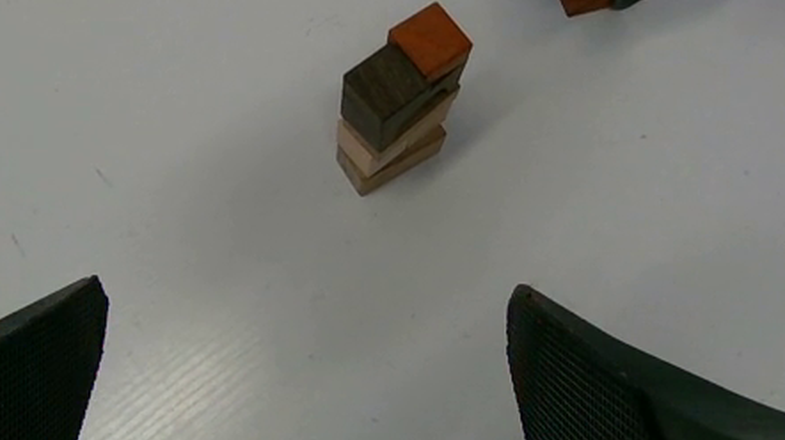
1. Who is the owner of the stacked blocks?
The owner of the stacked blocks cannot be determined from the photo.
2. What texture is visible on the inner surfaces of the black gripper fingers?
The inner surfaces have a fine, grid-like texture.
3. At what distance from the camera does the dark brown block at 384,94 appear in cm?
32.1 centimeters
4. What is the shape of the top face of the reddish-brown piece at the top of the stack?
Roughly square
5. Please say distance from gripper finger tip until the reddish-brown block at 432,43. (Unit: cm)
21.2 centimeters
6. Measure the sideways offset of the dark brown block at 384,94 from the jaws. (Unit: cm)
right: 2.9 centimeters
